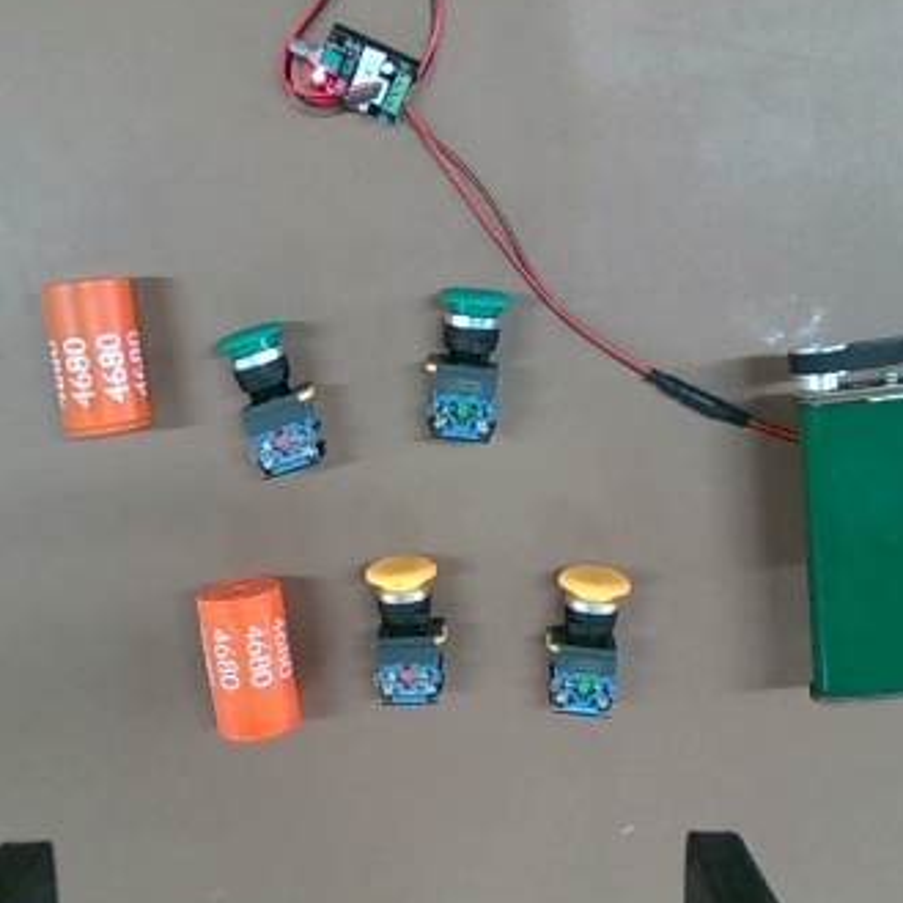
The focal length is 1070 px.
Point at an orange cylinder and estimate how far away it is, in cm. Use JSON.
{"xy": [91, 311], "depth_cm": 54.0}
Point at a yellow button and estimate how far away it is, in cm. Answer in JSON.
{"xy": [585, 583], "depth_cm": 57.1}
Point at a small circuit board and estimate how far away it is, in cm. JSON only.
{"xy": [355, 61], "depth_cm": 54.1}
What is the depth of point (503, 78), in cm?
54.9
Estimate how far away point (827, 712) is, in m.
0.60
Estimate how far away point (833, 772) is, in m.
0.61
